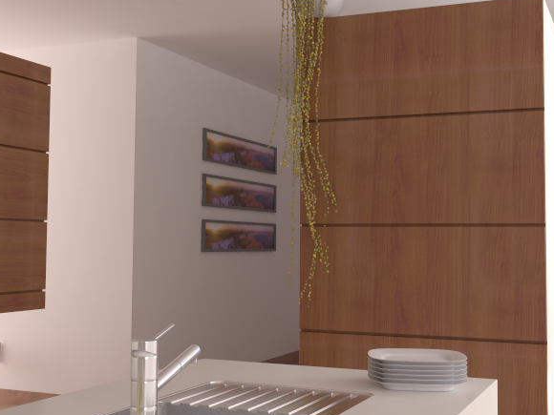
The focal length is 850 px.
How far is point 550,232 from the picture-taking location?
3071mm

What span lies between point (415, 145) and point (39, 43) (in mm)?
3580

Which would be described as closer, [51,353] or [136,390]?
[136,390]

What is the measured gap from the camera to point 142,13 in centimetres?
504

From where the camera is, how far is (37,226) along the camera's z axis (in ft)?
13.5

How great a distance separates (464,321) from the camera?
300 centimetres

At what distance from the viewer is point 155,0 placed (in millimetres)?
4763

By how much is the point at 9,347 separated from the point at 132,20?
8.07 ft

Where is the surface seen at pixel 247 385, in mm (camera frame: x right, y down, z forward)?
(-68, 419, 1994)

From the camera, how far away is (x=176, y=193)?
6.09 metres

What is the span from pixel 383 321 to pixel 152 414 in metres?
1.85

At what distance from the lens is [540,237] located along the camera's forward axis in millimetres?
2908

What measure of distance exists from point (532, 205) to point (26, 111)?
2.40 m

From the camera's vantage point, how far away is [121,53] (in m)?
5.66

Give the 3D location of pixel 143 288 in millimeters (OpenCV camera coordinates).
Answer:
(-893, 543, 5678)

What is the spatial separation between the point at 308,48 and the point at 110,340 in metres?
3.05

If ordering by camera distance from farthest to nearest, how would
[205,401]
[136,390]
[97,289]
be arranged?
[97,289] → [205,401] → [136,390]

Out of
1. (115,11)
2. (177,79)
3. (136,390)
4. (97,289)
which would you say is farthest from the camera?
(177,79)

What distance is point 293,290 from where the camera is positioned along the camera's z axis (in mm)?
8140

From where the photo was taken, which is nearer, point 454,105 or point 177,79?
point 454,105

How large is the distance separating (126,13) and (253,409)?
12.4 ft

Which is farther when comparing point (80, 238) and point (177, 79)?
point (177, 79)

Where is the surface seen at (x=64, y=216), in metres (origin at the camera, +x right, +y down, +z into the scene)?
(-1.46, 0.06, 5.78)
